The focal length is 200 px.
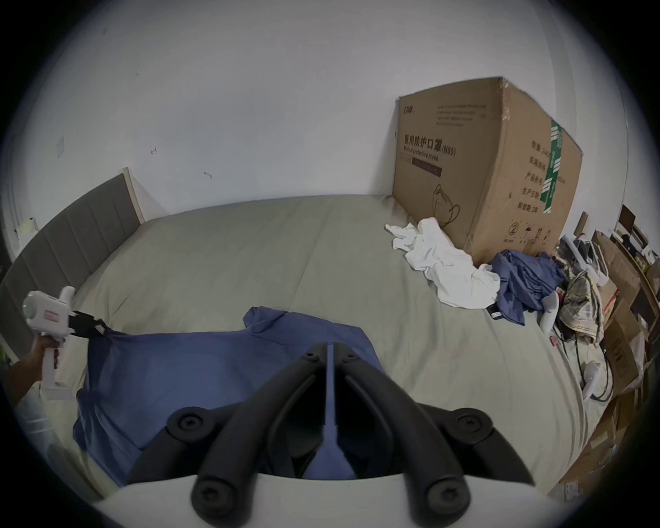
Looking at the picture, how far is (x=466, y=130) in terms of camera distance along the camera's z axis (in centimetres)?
32.8

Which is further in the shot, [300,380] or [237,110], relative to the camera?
[237,110]

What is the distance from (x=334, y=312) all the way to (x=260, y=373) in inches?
6.59

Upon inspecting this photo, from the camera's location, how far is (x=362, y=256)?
1.608ft

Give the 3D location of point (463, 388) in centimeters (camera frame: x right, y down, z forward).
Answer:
(20.9, 19.3, 21.8)

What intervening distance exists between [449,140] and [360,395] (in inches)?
24.29

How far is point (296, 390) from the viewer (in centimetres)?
6.6

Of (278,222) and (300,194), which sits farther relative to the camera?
(300,194)

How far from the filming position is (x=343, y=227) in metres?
0.620

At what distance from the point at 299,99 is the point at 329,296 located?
820 millimetres

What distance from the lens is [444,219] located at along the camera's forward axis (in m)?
0.499

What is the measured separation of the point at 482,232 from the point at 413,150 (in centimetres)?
44.9

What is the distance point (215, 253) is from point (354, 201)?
0.597m

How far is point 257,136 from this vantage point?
72.3 cm

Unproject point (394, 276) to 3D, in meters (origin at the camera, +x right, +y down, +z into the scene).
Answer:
(0.147, 0.028, 0.427)

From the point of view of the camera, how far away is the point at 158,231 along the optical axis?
0.686 metres

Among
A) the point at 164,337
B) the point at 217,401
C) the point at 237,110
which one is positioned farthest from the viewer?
the point at 237,110

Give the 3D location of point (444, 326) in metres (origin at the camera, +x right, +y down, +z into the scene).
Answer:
(0.215, 0.115, 0.315)

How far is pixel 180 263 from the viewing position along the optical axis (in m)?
0.478

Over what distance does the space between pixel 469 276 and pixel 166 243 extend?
97.6 centimetres

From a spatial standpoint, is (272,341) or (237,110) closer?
(272,341)

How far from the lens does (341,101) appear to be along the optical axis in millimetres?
652

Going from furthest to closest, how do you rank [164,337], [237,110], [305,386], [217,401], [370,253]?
[237,110] > [370,253] > [164,337] > [217,401] > [305,386]
